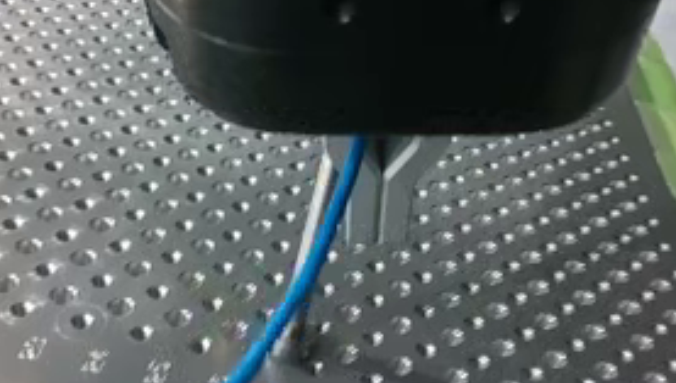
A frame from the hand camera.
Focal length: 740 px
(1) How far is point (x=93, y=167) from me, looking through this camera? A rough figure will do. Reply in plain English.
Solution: I'd say 32 centimetres.
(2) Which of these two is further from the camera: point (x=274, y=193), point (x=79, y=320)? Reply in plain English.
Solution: It's point (x=274, y=193).
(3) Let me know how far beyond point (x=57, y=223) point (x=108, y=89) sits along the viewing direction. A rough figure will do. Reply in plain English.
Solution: 9 centimetres more distance.
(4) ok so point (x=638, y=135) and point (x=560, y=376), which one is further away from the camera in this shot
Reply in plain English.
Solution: Point (x=638, y=135).
